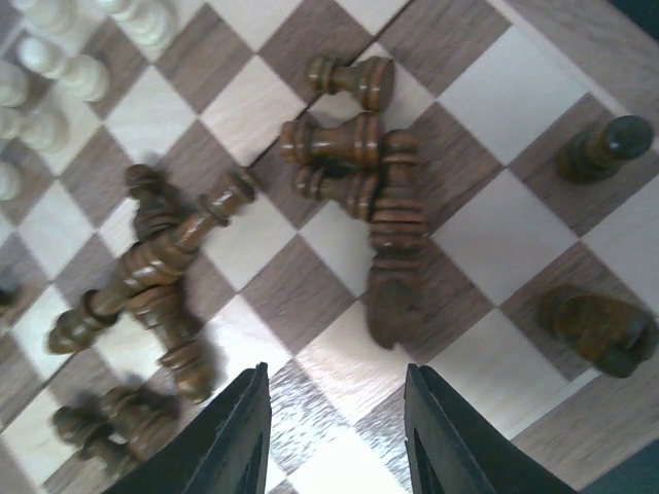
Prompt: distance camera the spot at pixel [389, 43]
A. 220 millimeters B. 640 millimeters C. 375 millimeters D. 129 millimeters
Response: D.

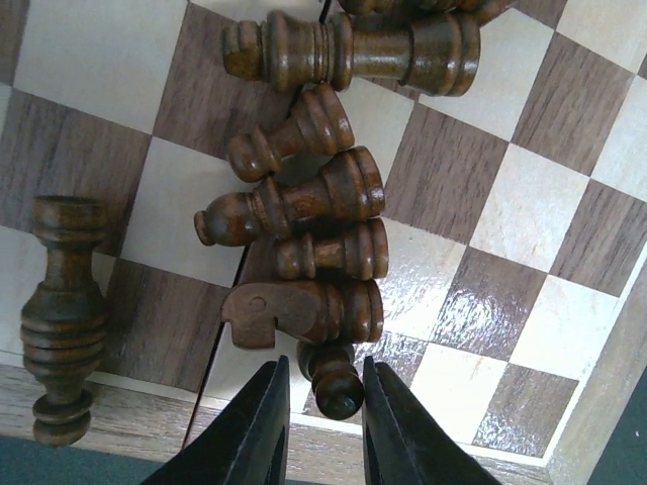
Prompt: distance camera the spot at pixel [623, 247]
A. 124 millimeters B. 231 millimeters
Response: A.

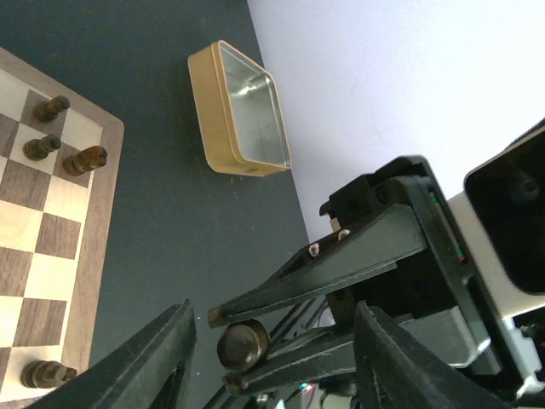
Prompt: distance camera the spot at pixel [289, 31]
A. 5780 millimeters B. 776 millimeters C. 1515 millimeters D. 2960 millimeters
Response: B.

